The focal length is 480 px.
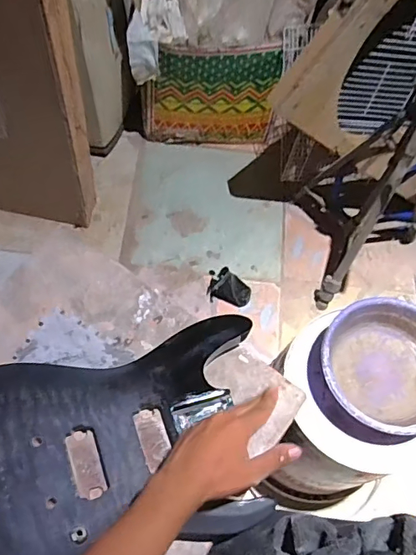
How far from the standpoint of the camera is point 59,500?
1.632ft

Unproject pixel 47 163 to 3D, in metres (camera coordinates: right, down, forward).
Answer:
(-0.346, -0.237, 1.038)

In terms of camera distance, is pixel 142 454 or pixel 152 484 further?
pixel 142 454

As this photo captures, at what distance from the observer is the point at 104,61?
1137 mm

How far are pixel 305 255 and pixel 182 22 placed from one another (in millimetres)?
611

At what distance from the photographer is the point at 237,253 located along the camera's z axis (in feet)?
4.065

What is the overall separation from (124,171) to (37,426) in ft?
2.890

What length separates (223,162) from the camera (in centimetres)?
137.5

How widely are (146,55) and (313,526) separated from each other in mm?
1042

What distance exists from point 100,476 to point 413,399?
48.3 cm

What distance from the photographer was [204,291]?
3.871 ft

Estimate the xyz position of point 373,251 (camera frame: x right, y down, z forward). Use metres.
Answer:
(0.413, -0.057, 1.281)

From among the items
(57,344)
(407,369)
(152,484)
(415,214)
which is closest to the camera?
(152,484)

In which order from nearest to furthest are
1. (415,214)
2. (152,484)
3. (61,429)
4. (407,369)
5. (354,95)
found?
(152,484) → (61,429) → (407,369) → (354,95) → (415,214)

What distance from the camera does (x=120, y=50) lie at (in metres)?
1.171

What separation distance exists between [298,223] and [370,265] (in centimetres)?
20.8

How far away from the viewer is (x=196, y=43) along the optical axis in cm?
114.6

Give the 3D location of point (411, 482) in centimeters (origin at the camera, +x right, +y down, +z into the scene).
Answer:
(44.0, 44.8, 103.3)

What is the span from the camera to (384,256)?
1.274 meters

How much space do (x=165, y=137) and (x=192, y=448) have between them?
1043mm

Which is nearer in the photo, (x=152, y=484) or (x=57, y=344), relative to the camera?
(x=152, y=484)

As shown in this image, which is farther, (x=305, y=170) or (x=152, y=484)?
(x=305, y=170)

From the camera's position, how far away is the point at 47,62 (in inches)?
32.35
